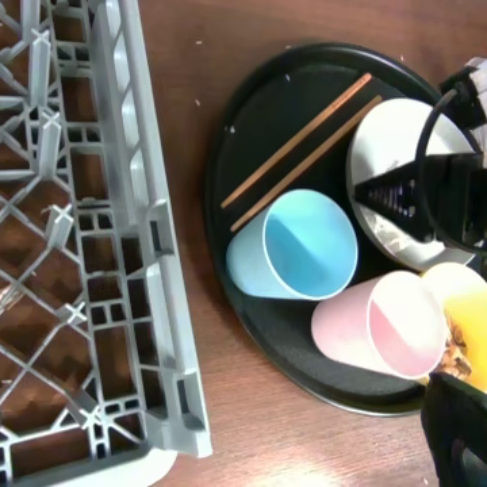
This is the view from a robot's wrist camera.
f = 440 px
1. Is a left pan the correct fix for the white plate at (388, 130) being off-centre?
no
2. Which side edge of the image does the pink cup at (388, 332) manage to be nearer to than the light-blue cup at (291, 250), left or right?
right
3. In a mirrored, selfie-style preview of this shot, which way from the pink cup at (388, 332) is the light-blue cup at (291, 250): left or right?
right
